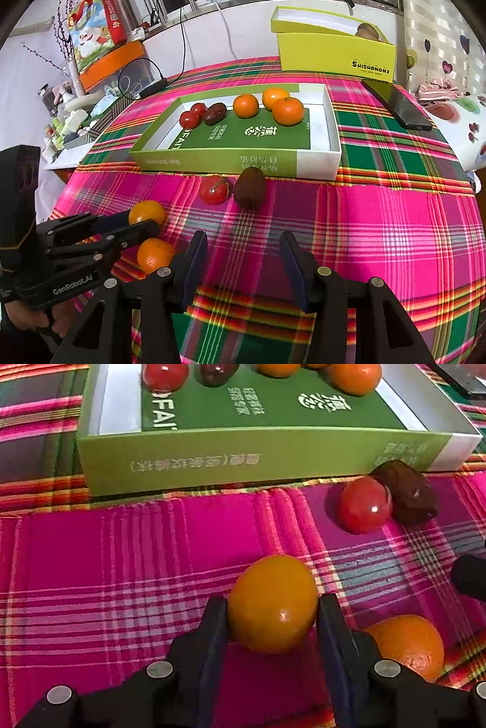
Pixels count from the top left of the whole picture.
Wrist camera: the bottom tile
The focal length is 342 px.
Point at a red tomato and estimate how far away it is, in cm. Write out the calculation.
Position in the image: (363, 506)
Opposite edges: (360, 477), (368, 533)
Apparent span = sqrt((368 - 360)^2 + (533 - 477)^2) = 57 px
Actual span: about 2.7 cm
Depth = focal length * actual span / apparent span = 342 * 2.7 / 57 = 16.2 cm
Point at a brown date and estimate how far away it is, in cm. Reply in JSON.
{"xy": [408, 490], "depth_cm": 17.3}
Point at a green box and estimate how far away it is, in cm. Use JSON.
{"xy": [273, 464], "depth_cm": 16.6}
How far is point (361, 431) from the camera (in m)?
0.163
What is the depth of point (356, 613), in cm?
14.4
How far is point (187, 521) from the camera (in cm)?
15.3
